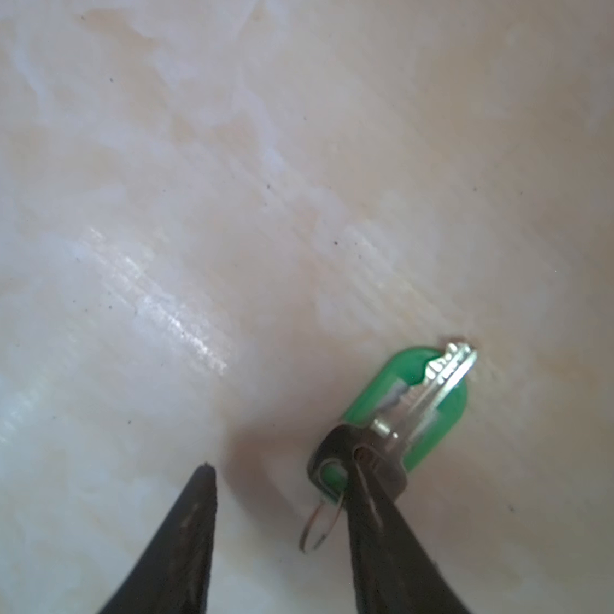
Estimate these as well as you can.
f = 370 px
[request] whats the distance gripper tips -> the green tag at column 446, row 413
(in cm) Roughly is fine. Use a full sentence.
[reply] Distance from the claw tips to the green tag at column 446, row 413 is estimated at 5 cm.
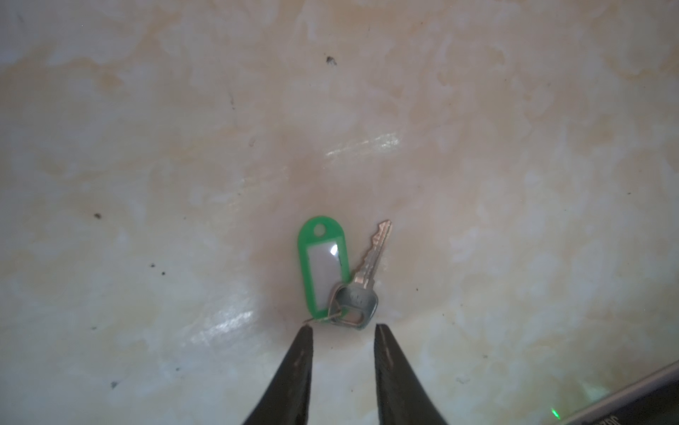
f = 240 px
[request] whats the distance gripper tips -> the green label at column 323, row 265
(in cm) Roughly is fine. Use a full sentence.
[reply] Distance from the claw tips to the green label at column 323, row 265 is estimated at 3 cm.
